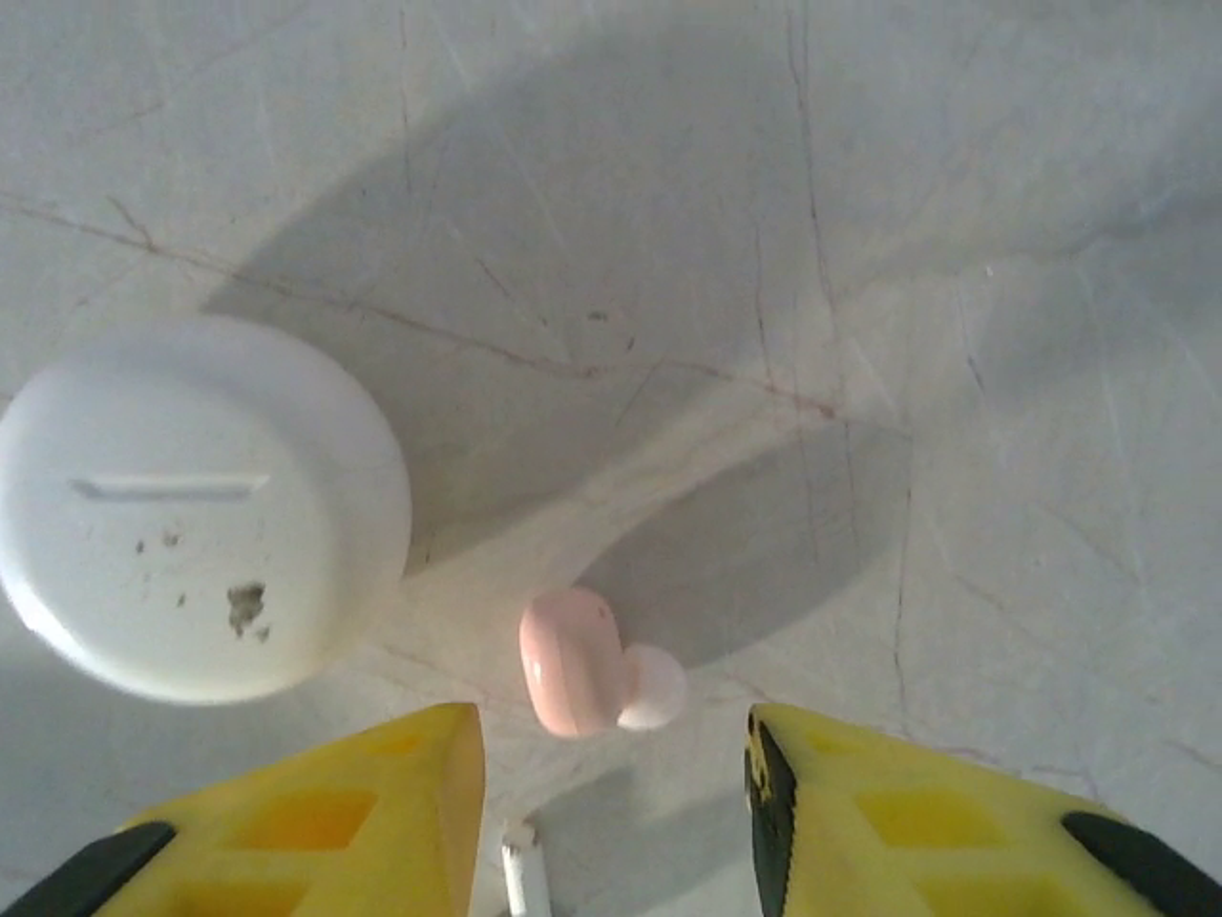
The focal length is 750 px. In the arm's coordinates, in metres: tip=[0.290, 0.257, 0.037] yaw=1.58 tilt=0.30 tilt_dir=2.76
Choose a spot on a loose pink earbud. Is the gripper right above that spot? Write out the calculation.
Loose pink earbud: at (573, 663)
Spot straight below the gripper: (597, 672)
Offset right in the picture: about -0.004 m
Offset up in the picture: about 0.001 m
Picture right, in the arm's axes = (cos(yaw), sin(yaw)) = (cos(1.58), sin(1.58)) = (-0.009, 1.000)
Picture up, in the arm's axes = (-sin(yaw), cos(yaw)) = (-1.000, -0.009)
Move = offset right * picture right + offset up * picture up = -0.004 * (-0.009, 1.000) + 0.001 * (-1.000, -0.009) = (-0.001, -0.004) m
New position = tip + move = (0.290, 0.257) + (-0.001, -0.004) = (0.289, 0.253) m
Length of the move = sqrt((-0.001)^2 + (-0.004)^2) = 0.004 m
Lined up (within 0.02 m)? 0.004 < 0.02, so yes
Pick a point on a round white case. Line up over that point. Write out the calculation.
Round white case: at (201, 507)
Spot straight below the gripper: (597, 672)
Offset right in the picture: about -0.047 m
Offset up in the picture: about 0.031 m
Picture right, in the arm's axes = (cos(yaw), sin(yaw)) = (cos(1.58), sin(1.58)) = (-0.009, 1.000)
Picture up, in the arm's axes = (-sin(yaw), cos(yaw)) = (-1.000, -0.009)
Move = offset right * picture right + offset up * picture up = -0.047 * (-0.009, 1.000) + 0.031 * (-1.000, -0.009) = (-0.031, -0.047) m
New position = tip + move = (0.290, 0.257) + (-0.031, -0.047) = (0.259, 0.210) m
Length of the move = sqrt((-0.031)^2 + (-0.047)^2) = 0.056 m
Lined up to begin with (within 0.02 m)? 0.056 >= 0.02, so no
